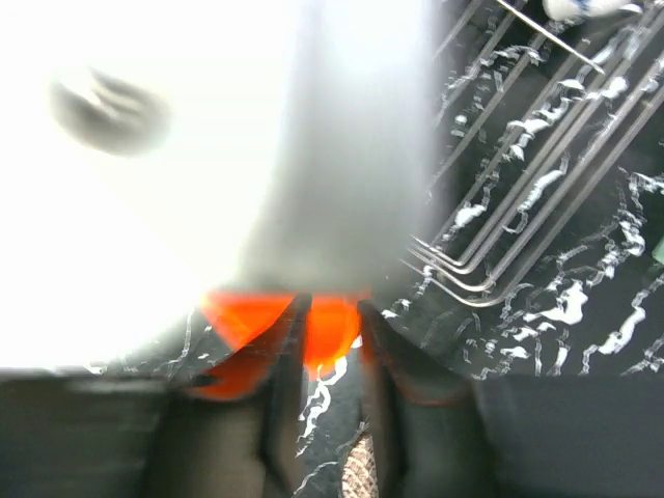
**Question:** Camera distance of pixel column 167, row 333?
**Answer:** 408 mm.

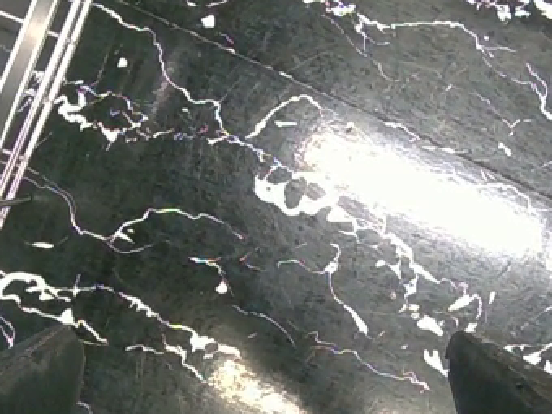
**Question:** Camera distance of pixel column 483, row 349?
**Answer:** 128 mm.

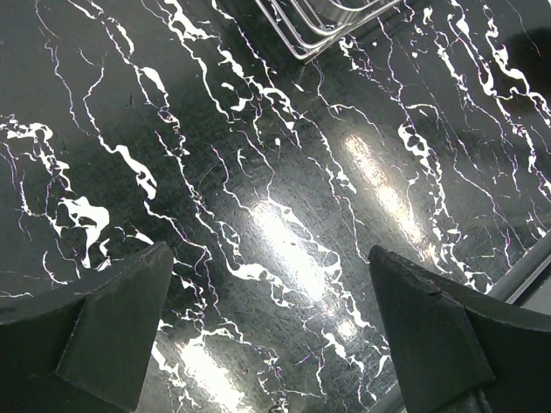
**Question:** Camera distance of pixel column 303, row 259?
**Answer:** 316 mm.

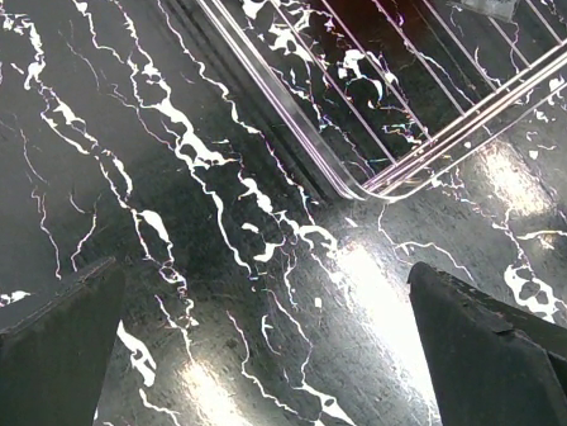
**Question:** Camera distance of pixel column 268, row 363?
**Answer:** 329 mm.

